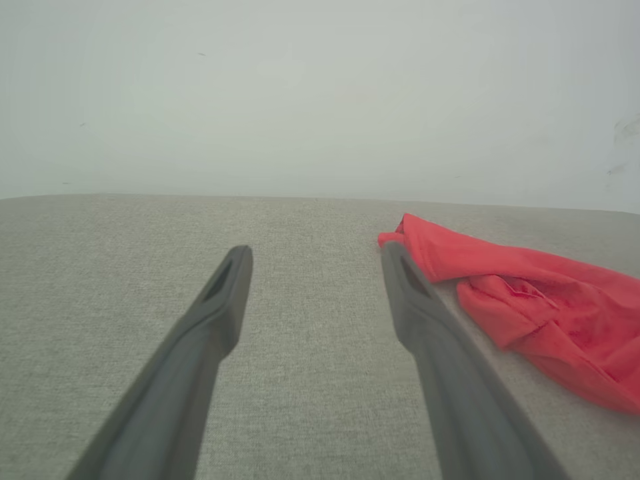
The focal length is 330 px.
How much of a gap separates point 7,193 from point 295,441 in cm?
73.9

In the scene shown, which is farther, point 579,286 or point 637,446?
point 579,286

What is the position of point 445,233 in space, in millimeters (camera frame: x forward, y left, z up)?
(314, -122, 6)

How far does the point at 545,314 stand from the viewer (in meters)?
0.230

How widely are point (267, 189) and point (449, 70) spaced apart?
1.273 feet

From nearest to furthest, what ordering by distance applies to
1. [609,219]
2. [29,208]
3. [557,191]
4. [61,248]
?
[61,248], [29,208], [609,219], [557,191]

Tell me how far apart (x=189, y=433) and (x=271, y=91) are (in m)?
0.559

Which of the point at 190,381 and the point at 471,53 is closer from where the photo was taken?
the point at 190,381

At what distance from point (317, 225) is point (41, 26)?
0.520 metres

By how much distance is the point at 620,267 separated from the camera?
0.351 meters

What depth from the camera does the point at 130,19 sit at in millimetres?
473

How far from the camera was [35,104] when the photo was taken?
0.526m

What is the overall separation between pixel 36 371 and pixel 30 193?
1.856 ft

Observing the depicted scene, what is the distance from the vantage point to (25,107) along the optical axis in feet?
1.732

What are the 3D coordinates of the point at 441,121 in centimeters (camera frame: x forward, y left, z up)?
(58.6, -22.3, 22.0)

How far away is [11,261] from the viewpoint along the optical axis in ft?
0.984

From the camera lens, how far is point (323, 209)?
1.400ft

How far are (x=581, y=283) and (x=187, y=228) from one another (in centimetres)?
37.6

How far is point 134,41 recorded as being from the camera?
1.603 ft

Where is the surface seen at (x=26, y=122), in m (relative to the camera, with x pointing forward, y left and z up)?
(0.541, 0.497, 0.199)

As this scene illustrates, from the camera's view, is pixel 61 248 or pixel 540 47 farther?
pixel 540 47

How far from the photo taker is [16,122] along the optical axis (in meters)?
0.539

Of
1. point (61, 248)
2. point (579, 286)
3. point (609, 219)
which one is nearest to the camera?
point (579, 286)
